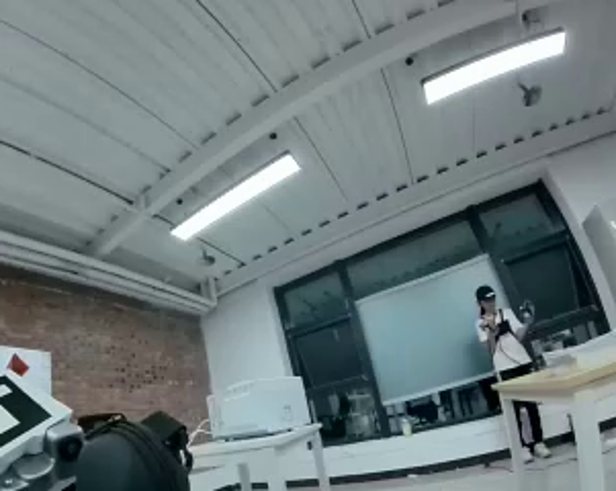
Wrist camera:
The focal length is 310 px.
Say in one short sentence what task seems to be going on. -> A person in a cap is standing near a table and handling a device, perhaps to operate or test equipment.
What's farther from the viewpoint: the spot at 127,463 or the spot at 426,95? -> The spot at 426,95.
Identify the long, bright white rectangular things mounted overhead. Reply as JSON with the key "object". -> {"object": "ceiling lights"}
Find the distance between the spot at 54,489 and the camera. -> 0.09 meters or so.
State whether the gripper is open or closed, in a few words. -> Can't tell from this view
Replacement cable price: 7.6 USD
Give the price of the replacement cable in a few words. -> 7.6 USD
